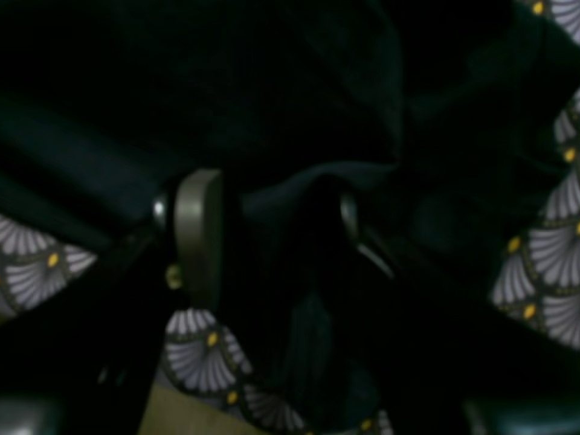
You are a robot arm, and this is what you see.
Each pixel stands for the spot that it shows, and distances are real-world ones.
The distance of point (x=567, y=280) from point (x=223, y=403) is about 15.1 centimeters.
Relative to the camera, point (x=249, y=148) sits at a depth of 12.4 centimeters.
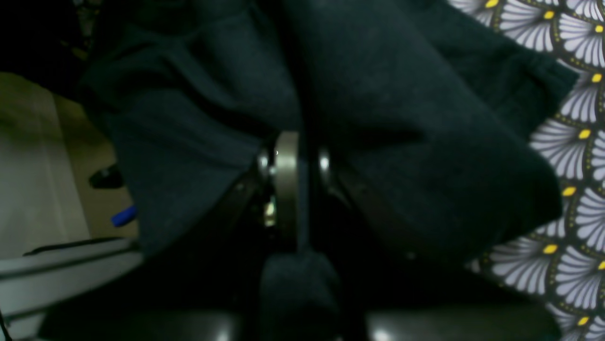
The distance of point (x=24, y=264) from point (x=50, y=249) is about 2.3 centimeters.
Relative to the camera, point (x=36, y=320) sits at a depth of 17.8 centimeters.
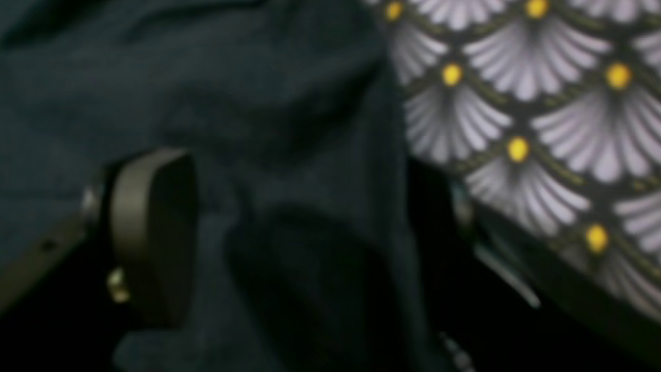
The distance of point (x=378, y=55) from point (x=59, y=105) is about 10.7 centimeters.
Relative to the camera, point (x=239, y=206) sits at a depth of 10.9 centimeters.
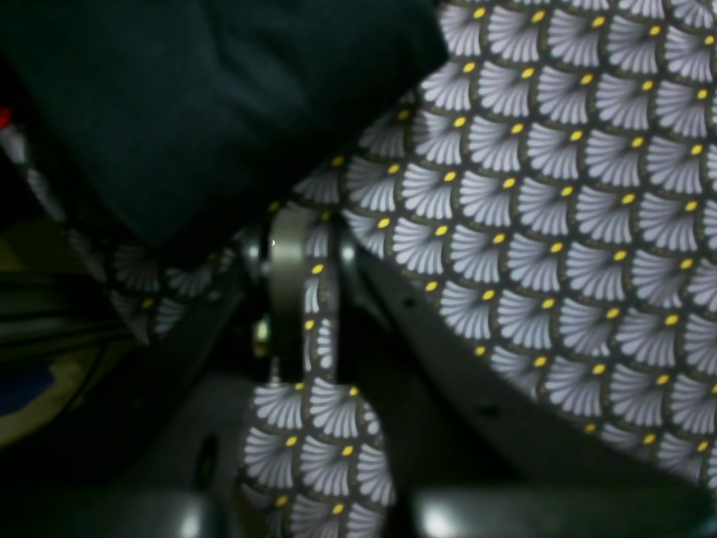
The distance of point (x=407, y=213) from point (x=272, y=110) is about 7.8 centimeters.
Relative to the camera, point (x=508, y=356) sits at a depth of 20.1 centimeters.
